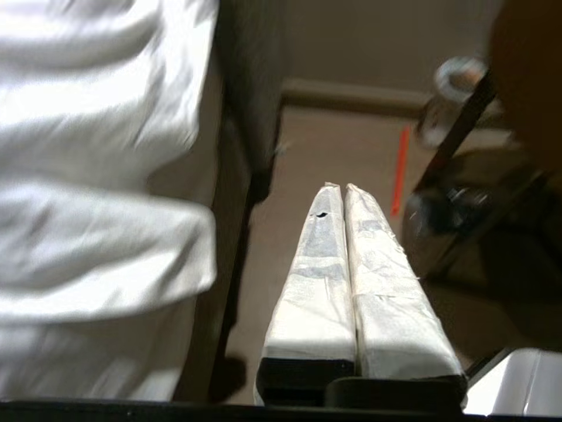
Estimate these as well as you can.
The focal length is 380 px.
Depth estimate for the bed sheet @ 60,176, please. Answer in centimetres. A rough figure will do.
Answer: About 21 cm
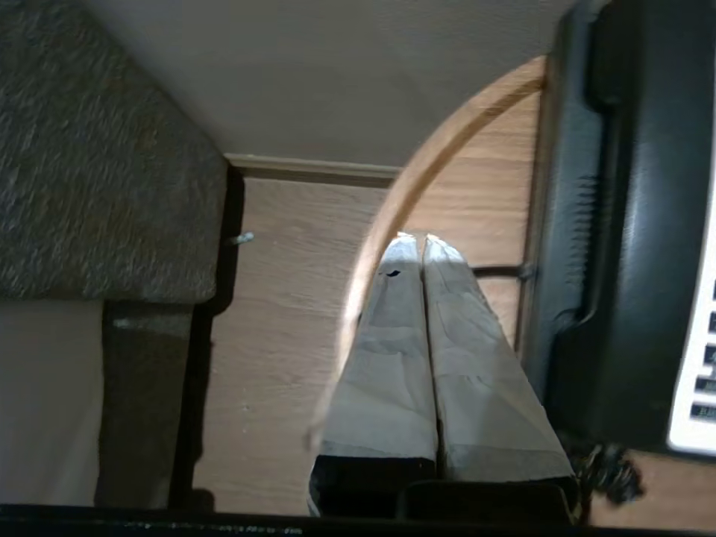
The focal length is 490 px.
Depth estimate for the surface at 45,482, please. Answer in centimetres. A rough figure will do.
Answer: About 46 cm
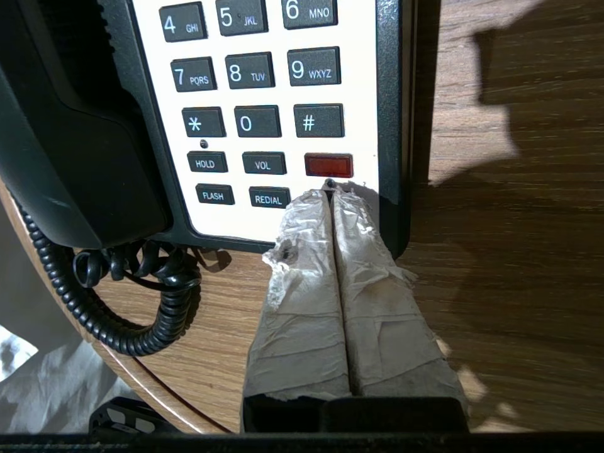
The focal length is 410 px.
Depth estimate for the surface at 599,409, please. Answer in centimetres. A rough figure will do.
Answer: About 15 cm
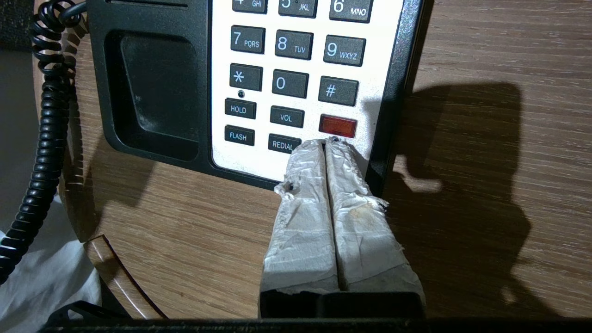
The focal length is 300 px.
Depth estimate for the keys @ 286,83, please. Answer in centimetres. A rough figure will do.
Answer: About 12 cm
